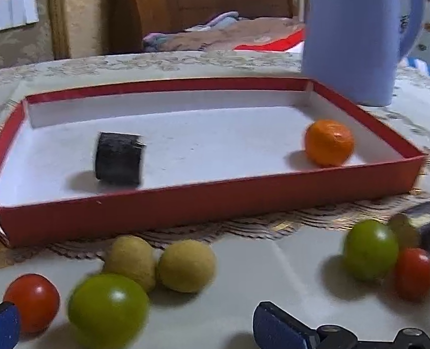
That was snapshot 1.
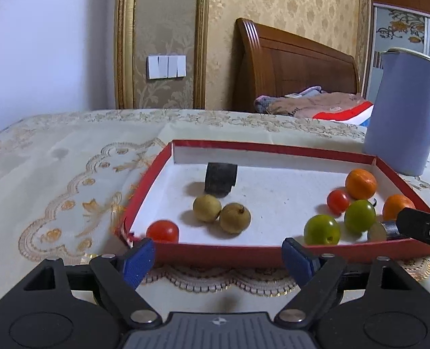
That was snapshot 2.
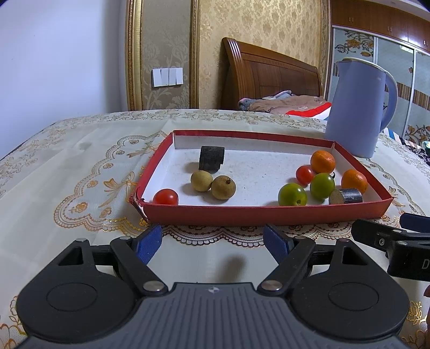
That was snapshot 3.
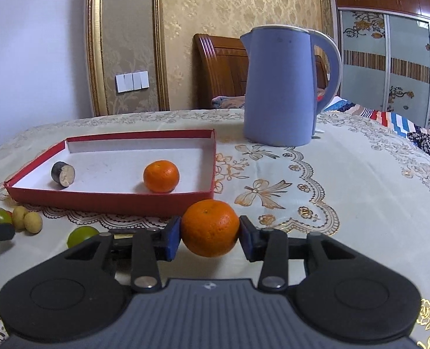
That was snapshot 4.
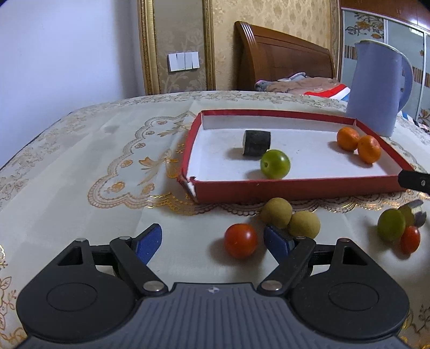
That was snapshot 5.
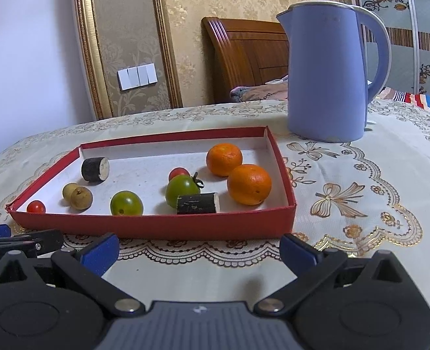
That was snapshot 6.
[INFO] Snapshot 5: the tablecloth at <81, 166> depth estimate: 26.6 cm
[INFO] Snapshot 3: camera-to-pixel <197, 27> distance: 83.7 cm
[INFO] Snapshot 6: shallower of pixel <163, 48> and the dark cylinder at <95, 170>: The dark cylinder at <95, 170>
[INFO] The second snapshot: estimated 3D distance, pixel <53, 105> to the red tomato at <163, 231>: 81.9 cm
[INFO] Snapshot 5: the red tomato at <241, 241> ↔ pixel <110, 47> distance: 94.2 cm
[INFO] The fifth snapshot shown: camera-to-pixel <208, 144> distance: 29.6 cm
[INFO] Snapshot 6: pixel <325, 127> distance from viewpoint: 36.0 cm
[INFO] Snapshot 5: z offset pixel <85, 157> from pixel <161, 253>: 13.8 cm
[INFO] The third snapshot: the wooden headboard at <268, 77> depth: 135.7 cm
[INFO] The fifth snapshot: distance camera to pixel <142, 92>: 83.4 cm
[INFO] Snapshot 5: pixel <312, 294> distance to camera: 5.1 cm
